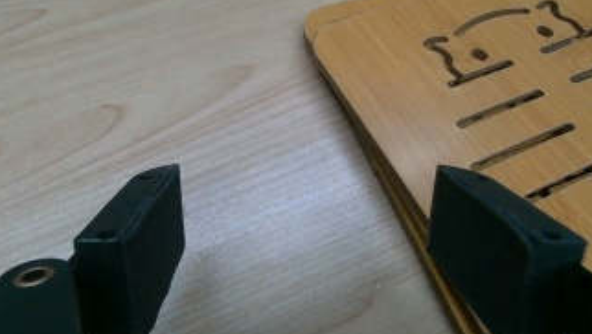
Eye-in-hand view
1. What's the z-distance of the point at (24, 55) from the camera?
14.6 centimeters
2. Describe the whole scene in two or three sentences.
Two dark gripper fingers reach in from the bottom of the view, open and with nothing held between them. Below them is a pale wood-grain surface, and on the right lies a stack of thin, warm-toned wooden pieces with rounded corners. The top piece has slots and a face-like pattern cut through it.
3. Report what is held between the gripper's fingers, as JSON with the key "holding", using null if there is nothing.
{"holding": null}
4. I want to know how far the point at (11, 6) is from the bamboo board @ (486, 70).
19.2 centimeters
5. Please tell me the depth of the bamboo board @ (486, 70) as seen from the camera.
15.4 centimeters
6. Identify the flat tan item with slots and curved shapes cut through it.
A wooden trivet, probably bamboo
